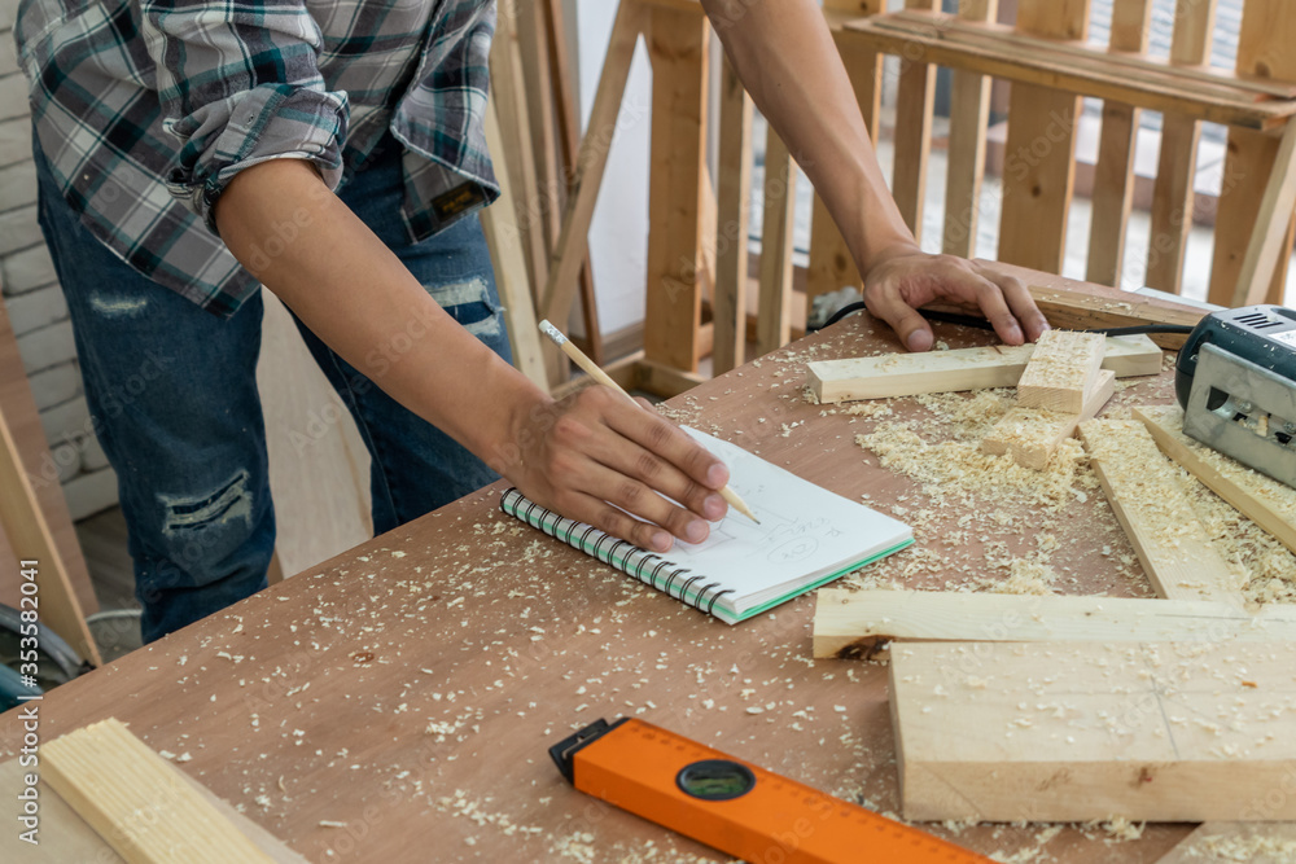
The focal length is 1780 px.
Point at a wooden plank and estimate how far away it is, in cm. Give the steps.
Location: (957, 369)
Endpoints: (809, 382), (1159, 354)
Size in the image = √((1159 - 809)² + (382 - 354)²) = 351 px
True size ≈ 22.3 cm
Depth = focal length · true size / size in the image = 1780 · 22.3 / 351 = 113.1 cm
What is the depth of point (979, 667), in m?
0.843
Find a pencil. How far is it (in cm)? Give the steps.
Location: (616, 386)
Endpoints: (541, 321), (758, 523)
Size in the image = √((758 - 541)² + (523 - 321)²) = 296 px
True size ≈ 17.2 cm
Depth = focal length · true size / size in the image = 1780 · 17.2 / 296 = 103.4 cm
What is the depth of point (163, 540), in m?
1.238
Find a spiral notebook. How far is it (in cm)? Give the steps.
Location: (738, 543)
Endpoints: (500, 508), (913, 539)
Size in the image = √((913 - 500)² + (539 - 508)²) = 414 px
True size ≈ 22.4 cm
Depth = focal length · true size / size in the image = 1780 · 22.4 / 414 = 96.3 cm
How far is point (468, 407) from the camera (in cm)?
100.9
